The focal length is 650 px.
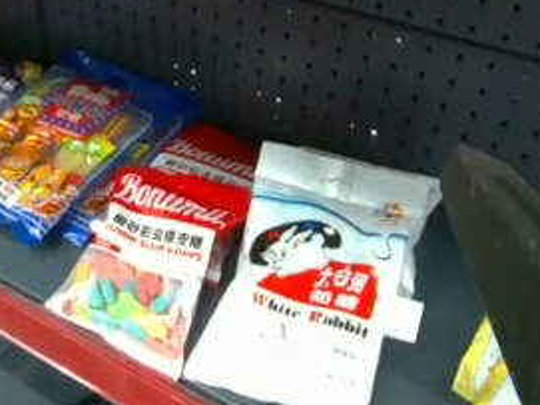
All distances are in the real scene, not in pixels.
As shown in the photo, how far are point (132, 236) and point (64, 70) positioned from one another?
0.265m

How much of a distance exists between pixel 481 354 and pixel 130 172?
0.321 m

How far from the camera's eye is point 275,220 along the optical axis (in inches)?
21.92

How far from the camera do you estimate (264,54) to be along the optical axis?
0.646 meters

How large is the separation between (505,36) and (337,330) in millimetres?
263

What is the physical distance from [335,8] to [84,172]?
269 mm

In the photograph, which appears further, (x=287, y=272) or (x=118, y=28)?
(x=118, y=28)

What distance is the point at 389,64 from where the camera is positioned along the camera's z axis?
1.980 feet

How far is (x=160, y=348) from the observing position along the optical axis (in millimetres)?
503

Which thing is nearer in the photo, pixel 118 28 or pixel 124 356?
pixel 124 356

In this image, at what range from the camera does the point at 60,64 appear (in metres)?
0.717

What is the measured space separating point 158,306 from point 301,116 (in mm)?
259

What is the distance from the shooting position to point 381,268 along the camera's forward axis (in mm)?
536

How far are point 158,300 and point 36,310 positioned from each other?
0.344ft

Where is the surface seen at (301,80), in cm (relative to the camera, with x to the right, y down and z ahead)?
(2.8, -11.7, 64.9)

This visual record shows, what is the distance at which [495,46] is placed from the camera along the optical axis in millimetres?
561

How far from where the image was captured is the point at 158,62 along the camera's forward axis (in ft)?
2.303

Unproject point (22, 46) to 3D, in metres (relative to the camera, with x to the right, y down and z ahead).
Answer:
(-0.306, -0.194, 0.774)

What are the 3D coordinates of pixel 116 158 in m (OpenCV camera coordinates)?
(-0.149, -0.042, 0.624)

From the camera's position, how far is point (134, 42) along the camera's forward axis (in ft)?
2.286

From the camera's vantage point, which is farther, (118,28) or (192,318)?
(118,28)
